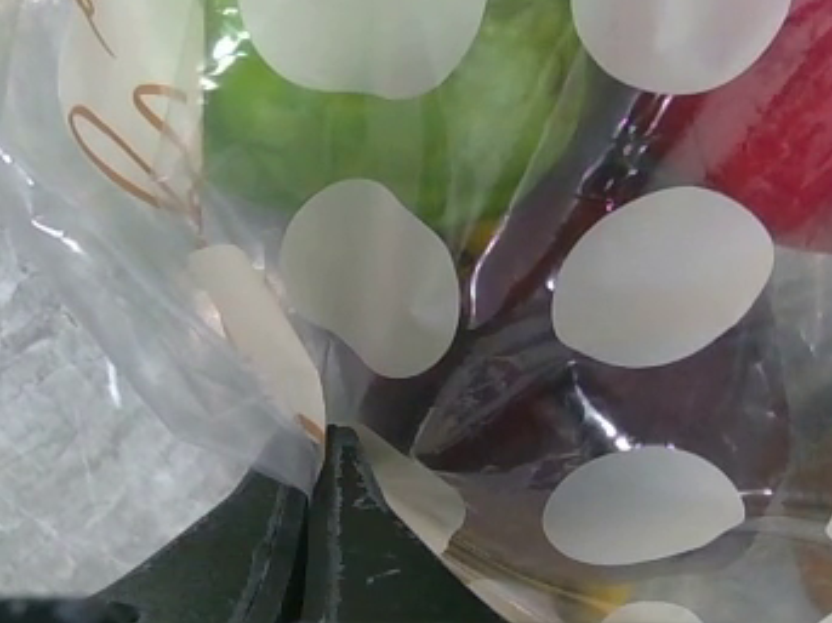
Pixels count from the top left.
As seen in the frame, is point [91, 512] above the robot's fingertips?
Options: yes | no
no
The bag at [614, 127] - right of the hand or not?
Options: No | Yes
Yes
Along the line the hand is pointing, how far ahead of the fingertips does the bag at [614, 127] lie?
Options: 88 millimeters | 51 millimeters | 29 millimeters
29 millimeters
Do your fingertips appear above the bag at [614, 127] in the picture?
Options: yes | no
no
